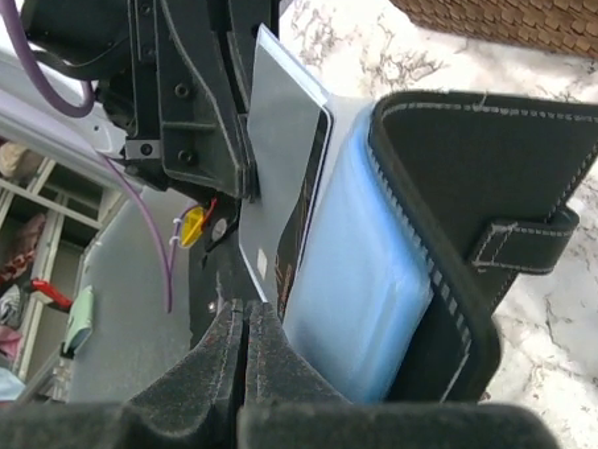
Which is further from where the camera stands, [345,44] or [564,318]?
[345,44]

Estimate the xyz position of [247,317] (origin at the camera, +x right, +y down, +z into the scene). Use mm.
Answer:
(-13, 24, 132)

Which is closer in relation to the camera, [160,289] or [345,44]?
[345,44]

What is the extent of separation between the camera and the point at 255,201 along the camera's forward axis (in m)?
0.19

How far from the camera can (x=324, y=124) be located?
0.451 ft

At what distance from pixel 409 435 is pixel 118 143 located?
567 mm

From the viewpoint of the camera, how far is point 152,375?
61.6cm

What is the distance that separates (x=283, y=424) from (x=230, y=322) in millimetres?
94

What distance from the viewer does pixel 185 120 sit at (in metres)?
0.24

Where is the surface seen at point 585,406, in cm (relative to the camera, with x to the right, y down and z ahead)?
(13.5, 8.5, 24.4)

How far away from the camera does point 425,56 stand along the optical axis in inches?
18.03

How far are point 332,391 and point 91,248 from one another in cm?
112.7

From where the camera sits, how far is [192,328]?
22.96 inches

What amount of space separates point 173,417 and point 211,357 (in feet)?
0.10

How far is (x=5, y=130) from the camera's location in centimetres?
80.2

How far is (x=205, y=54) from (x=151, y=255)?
0.62 meters

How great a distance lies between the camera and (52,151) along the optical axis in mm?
841

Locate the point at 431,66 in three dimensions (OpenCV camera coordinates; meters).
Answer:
(0.111, -0.132, 0.446)

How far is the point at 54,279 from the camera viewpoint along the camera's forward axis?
2.61 meters

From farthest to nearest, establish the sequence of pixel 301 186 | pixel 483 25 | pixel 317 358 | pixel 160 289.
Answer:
pixel 160 289 → pixel 483 25 → pixel 301 186 → pixel 317 358

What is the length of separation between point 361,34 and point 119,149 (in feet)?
0.95

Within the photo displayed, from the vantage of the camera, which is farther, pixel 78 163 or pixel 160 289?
pixel 78 163

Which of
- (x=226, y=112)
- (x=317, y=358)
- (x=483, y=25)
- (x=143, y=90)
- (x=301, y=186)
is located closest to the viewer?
(x=317, y=358)
